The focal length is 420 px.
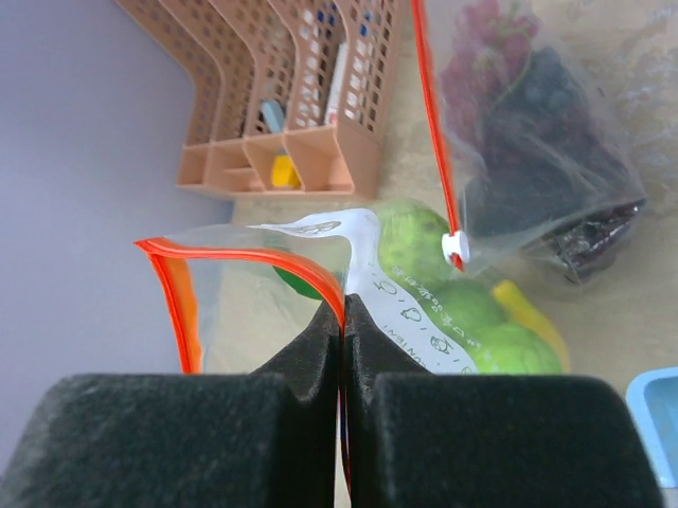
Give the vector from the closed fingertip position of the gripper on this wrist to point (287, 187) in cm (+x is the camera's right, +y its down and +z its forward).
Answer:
(-7.6, -11.1, 40.4)

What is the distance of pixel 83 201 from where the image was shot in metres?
0.564

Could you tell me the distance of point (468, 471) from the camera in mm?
30

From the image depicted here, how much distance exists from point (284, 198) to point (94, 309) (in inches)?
12.32

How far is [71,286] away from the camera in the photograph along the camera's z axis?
56.1cm

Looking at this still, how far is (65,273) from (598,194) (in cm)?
61.6

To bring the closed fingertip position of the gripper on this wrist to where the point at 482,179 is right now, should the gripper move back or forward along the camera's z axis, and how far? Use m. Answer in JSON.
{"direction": "forward", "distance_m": 0.102}

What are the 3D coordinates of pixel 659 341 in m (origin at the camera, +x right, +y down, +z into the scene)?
(0.243, 0.063, 0.318)

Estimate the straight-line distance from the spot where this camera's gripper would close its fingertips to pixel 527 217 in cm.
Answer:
15.3

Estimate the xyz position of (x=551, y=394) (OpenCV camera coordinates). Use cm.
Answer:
(1.7, 1.1, 3.4)

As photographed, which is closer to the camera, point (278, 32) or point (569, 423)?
point (569, 423)

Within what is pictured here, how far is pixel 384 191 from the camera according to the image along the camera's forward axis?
1.655 ft

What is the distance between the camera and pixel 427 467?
3.0 cm

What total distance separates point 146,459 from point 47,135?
64.1cm

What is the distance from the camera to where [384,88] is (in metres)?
0.506

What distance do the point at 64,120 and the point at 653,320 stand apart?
0.687 metres

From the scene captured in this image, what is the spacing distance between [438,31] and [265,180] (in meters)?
0.356

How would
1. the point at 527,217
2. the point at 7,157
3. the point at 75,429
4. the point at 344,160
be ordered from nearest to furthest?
1. the point at 75,429
2. the point at 527,217
3. the point at 344,160
4. the point at 7,157

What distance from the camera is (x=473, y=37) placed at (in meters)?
0.284

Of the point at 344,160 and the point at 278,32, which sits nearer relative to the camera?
the point at 344,160

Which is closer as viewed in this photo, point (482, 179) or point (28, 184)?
point (482, 179)

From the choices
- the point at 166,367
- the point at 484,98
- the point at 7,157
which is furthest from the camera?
the point at 166,367

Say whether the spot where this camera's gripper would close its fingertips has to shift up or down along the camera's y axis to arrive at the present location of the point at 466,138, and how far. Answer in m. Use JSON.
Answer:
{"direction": "up", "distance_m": 0.089}

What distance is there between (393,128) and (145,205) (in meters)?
0.389

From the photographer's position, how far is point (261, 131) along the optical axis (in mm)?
571

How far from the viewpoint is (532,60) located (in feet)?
1.031

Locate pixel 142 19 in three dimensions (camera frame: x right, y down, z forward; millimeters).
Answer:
(-291, -343, 586)
